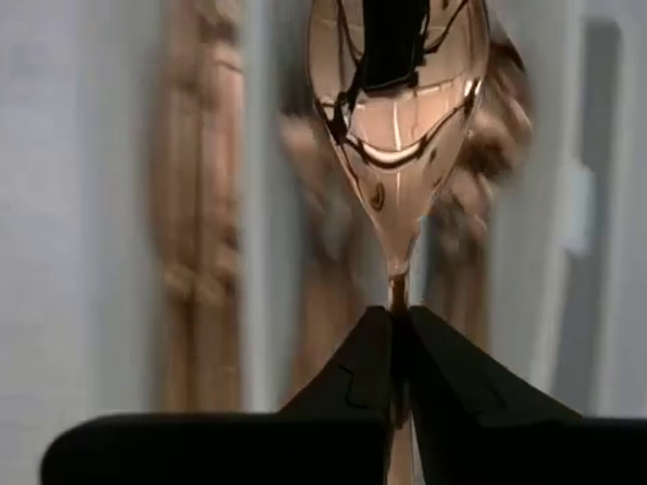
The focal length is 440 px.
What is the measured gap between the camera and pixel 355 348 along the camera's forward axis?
7.8 centimetres

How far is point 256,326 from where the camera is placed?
18.5 centimetres

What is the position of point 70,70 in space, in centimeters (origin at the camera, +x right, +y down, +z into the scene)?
(-11.0, -7.5, 19.8)

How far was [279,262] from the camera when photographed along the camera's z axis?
7.34 inches

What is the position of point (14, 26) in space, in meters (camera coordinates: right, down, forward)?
(-0.132, -0.093, 0.196)

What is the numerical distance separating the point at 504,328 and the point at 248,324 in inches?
4.66

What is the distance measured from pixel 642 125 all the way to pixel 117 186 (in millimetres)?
241

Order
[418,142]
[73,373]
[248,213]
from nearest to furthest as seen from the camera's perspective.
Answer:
1. [418,142]
2. [248,213]
3. [73,373]

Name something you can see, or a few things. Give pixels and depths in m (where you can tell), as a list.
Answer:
- copper spoon (395, 93): 0.104 m
- bowl (395, 291)

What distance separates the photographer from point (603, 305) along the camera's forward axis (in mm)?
197

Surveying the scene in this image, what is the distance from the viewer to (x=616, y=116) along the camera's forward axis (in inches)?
7.80

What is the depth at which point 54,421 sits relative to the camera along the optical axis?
0.696ft

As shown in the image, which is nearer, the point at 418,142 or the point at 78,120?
the point at 418,142

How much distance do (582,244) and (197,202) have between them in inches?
7.18

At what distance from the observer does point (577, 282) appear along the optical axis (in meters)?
0.20

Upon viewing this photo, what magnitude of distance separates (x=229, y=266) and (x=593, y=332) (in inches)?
6.80

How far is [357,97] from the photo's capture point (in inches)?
4.15
